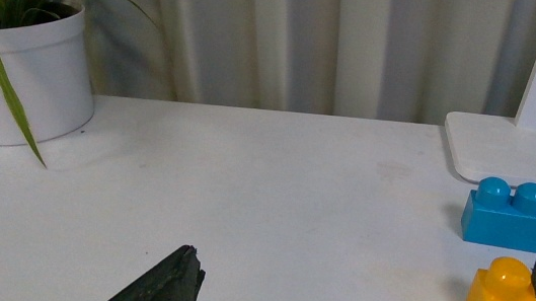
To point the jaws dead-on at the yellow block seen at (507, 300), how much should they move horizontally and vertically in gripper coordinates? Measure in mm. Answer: You'd move 113 millimetres to the right and 135 millimetres down.
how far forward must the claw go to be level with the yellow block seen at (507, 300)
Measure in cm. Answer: The yellow block seen at (507, 300): 12 centimetres.
